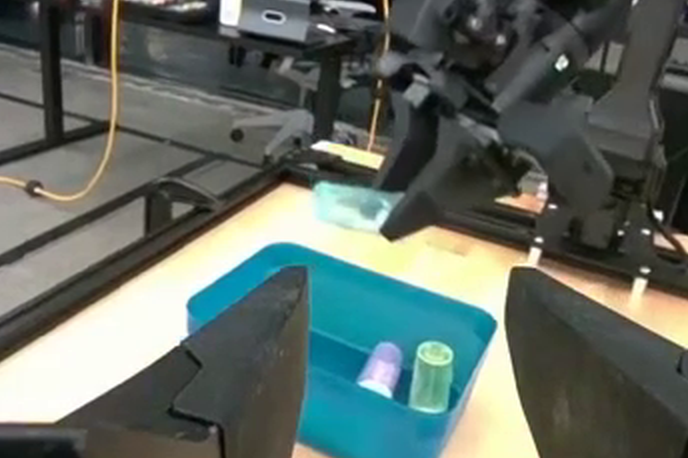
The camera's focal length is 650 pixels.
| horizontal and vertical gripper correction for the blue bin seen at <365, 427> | left by 0 centimeters, down by 21 centimeters |
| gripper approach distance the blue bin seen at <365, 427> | 22 centimeters |
